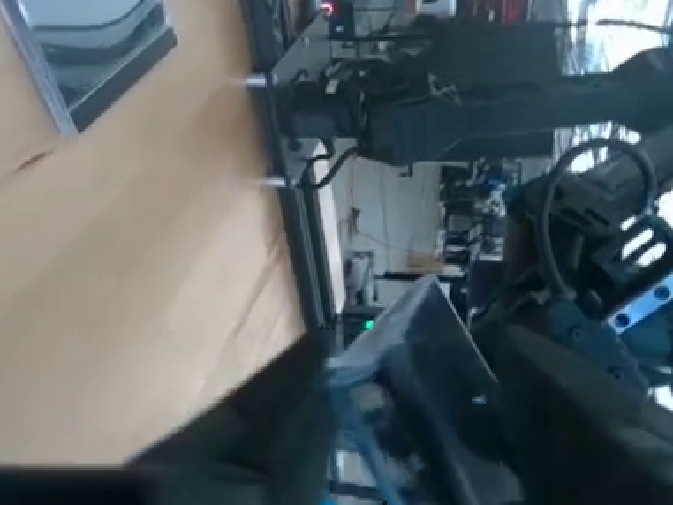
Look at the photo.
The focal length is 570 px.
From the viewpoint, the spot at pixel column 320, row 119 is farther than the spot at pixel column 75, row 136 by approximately 25.4 cm.
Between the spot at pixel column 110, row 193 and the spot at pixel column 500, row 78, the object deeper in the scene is the spot at pixel column 500, row 78.
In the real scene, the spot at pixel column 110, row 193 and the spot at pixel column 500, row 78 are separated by 37.1 cm, point to point.
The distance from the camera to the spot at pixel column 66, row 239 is 30.4 cm.
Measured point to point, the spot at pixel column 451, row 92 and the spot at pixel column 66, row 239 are 36.3 cm apart.
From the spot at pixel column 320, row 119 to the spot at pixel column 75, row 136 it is 29.0 cm.
